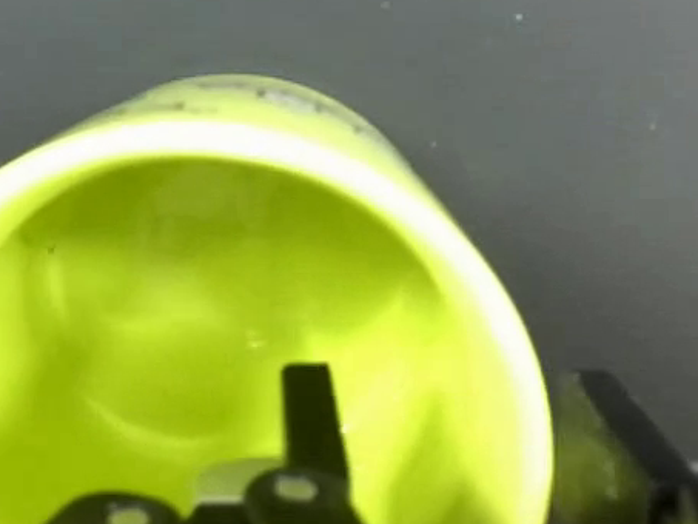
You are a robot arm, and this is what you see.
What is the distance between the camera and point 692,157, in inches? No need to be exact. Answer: 9
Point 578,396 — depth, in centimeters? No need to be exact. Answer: 17
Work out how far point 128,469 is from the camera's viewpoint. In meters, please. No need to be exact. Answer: 0.21
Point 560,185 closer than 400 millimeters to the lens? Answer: Yep
